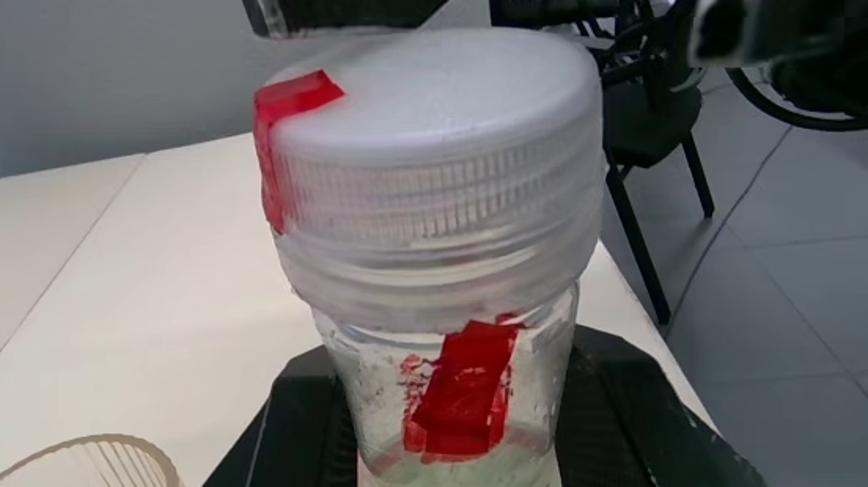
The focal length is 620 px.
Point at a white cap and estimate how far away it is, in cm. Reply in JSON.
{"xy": [442, 187], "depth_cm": 5.5}
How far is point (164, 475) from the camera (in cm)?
18.0
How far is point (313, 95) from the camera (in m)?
0.061
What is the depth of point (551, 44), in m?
0.067
